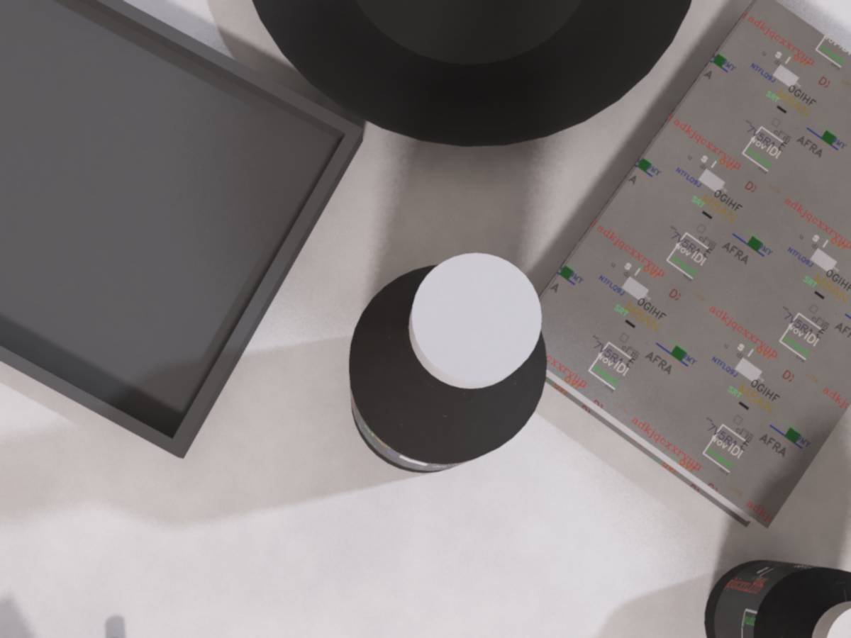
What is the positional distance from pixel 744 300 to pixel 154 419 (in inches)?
9.43

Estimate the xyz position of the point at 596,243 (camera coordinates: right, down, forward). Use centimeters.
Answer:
(6.7, -3.0, 50.9)

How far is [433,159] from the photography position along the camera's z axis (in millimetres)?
540

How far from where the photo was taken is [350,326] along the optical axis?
20.77 inches

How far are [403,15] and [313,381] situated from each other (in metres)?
0.16

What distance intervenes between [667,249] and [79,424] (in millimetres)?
245

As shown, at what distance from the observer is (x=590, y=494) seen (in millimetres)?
523

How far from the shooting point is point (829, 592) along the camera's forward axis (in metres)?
0.43

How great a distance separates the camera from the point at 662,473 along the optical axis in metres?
0.53

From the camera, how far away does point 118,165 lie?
52.9 cm

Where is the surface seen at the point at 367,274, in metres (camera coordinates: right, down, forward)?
(-0.024, -0.018, 0.531)

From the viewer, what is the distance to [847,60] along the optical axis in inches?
20.71

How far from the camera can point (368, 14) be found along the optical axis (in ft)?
1.78

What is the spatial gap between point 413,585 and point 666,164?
0.20 meters

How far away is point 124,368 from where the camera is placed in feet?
1.70

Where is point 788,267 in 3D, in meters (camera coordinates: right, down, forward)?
(0.145, -0.020, 0.512)

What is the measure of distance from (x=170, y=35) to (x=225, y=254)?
92 millimetres

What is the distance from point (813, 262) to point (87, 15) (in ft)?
1.03
